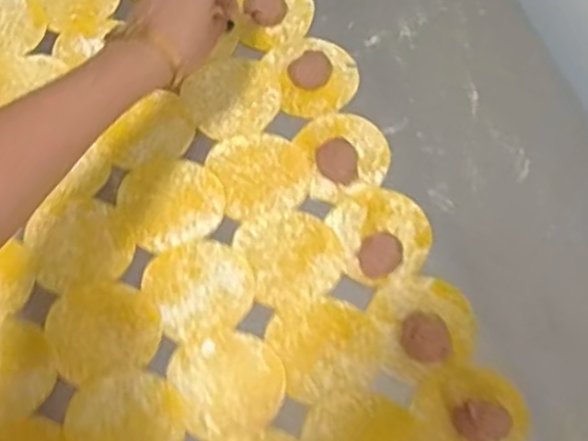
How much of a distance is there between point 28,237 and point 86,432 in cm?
16.0

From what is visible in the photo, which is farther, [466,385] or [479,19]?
[479,19]

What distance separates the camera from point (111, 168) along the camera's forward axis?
0.575 m

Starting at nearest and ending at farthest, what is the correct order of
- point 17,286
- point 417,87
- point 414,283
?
point 17,286, point 414,283, point 417,87

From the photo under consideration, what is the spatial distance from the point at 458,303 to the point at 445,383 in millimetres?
63

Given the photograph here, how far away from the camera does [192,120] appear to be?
605 mm

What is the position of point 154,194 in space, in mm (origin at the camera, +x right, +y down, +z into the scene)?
(-118, -22, 576)

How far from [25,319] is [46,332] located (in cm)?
2.0

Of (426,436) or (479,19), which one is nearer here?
(426,436)

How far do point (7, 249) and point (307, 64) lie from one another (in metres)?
0.305

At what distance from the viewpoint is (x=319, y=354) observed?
0.553 metres

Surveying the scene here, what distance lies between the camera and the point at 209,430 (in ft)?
1.708

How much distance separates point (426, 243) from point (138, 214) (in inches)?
9.32

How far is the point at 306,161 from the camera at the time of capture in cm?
61.0

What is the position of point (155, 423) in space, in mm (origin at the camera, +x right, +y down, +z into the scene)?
(-103, 150, 515)

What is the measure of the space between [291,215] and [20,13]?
31.0cm

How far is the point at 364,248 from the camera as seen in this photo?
579 millimetres

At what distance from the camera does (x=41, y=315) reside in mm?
526

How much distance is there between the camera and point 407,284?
585mm

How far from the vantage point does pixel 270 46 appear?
64.2 centimetres

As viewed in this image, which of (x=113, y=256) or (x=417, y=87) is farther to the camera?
(x=417, y=87)

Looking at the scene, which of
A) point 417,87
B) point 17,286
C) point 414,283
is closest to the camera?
point 17,286

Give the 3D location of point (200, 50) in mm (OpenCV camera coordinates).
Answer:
(-68, -121, 492)
